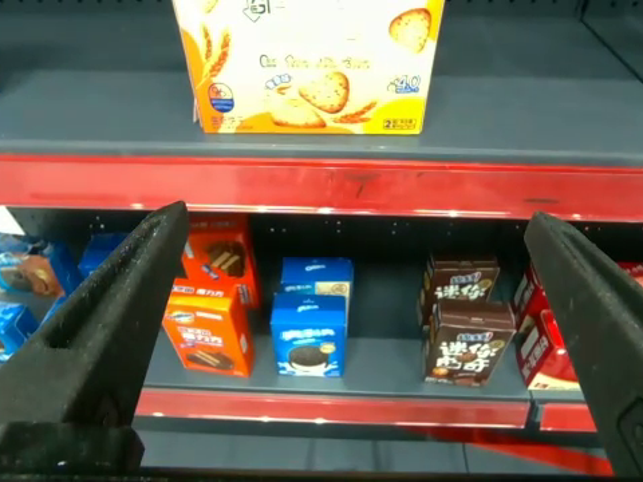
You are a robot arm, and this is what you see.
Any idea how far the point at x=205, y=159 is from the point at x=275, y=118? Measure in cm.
6.1 cm
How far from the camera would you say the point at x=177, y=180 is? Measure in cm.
34.6 cm
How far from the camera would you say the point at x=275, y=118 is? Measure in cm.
34.5 cm
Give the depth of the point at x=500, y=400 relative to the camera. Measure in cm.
63.6 cm
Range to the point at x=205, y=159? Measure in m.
0.339 m
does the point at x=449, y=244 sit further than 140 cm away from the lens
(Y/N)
N
